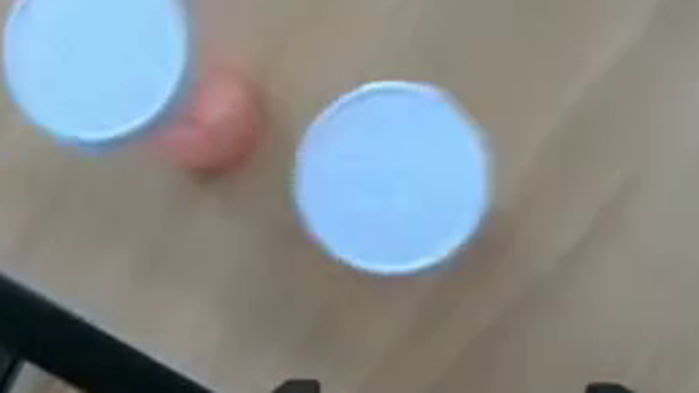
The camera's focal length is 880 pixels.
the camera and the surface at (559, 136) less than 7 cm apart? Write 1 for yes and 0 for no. 0
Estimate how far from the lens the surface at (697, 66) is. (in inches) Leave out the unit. 6.9
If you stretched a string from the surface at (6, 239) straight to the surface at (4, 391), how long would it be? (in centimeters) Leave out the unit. 17.0
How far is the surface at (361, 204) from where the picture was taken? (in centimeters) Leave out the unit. 11.8
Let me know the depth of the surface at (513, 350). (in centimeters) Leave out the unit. 17.5
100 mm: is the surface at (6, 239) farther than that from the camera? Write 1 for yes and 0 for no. 1
